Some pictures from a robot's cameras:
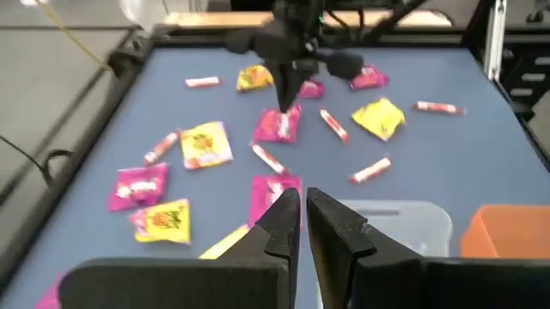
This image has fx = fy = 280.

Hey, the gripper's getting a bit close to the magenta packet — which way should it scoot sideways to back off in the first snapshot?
right
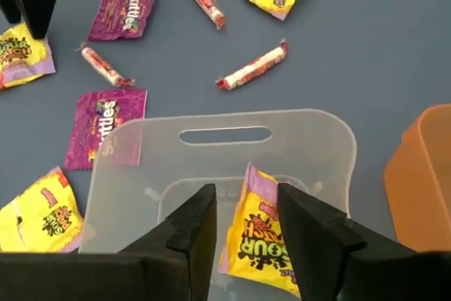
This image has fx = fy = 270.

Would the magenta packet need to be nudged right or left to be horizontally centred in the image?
right
